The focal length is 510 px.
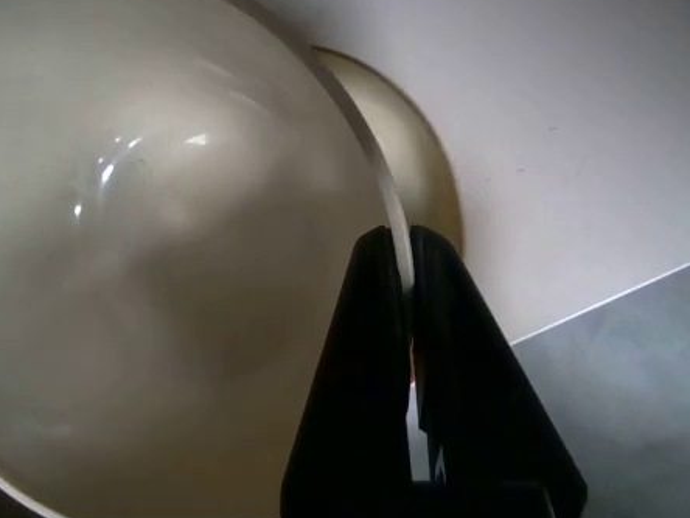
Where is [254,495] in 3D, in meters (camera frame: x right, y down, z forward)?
(-0.027, 0.069, 0.149)

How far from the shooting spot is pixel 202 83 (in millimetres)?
162

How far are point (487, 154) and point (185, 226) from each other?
112 millimetres

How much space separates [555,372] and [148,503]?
49.2cm

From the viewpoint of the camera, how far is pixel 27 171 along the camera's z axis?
0.550ft

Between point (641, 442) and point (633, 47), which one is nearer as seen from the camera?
point (633, 47)

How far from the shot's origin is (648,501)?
0.523 m

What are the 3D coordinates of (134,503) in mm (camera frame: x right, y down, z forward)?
(-63, 74, 155)

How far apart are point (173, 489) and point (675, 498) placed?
22.09 inches

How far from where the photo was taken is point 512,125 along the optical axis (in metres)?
0.173

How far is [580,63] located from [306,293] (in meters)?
0.121

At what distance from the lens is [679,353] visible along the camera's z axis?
504 mm

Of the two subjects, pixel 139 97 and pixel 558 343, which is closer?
pixel 139 97

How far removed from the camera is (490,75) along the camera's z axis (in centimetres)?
17.5

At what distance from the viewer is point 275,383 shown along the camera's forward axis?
0.178 metres

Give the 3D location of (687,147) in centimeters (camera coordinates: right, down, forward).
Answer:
(10.6, -3.5, 15.2)

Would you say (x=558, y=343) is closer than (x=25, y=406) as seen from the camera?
No

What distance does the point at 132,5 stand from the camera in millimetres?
139

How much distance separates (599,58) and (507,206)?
56 millimetres

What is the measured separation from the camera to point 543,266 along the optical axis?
0.168 meters

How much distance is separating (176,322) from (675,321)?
0.509m
